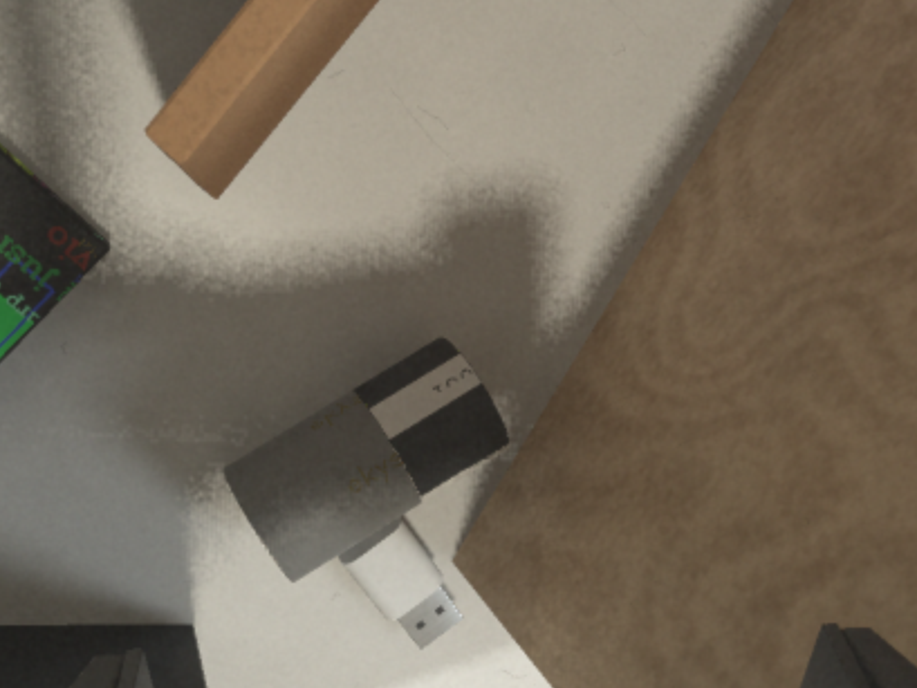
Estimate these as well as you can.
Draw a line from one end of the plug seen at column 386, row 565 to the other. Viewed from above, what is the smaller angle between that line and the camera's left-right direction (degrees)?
58°

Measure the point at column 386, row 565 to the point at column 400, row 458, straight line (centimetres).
3.4 cm

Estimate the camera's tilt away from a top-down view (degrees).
25°

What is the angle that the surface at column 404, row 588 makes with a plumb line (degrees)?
90°

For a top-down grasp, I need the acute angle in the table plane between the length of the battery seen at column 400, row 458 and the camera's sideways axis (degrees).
26°

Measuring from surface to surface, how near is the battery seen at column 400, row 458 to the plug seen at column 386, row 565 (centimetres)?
0.6 cm

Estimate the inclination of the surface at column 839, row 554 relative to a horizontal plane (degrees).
90°

